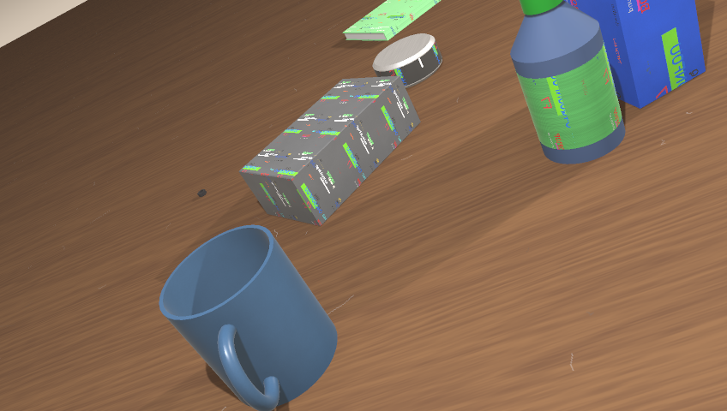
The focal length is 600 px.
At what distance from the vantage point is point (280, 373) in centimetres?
40.7

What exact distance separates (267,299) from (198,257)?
86 millimetres

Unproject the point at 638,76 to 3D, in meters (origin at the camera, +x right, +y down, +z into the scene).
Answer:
(0.223, -0.105, 0.490)

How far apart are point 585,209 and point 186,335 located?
293mm

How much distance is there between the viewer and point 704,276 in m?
0.352

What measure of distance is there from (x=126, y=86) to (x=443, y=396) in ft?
4.508

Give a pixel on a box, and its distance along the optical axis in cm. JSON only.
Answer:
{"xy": [331, 149], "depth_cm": 58.0}

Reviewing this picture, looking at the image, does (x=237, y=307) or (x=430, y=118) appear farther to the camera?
(x=430, y=118)

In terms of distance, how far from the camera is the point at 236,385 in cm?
35.7

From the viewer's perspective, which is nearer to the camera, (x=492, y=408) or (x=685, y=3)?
(x=492, y=408)

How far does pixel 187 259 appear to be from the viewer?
0.439 metres

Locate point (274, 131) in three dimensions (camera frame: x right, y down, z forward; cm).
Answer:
(-12.2, -10.2, 83.0)

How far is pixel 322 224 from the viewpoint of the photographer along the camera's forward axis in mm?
584

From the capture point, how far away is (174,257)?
2.189 feet

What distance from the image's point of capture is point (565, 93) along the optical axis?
17.68 inches

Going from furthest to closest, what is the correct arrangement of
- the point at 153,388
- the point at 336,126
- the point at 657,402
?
1. the point at 336,126
2. the point at 153,388
3. the point at 657,402

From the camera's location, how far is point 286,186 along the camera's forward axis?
568 mm

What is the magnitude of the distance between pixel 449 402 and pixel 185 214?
1.578 feet
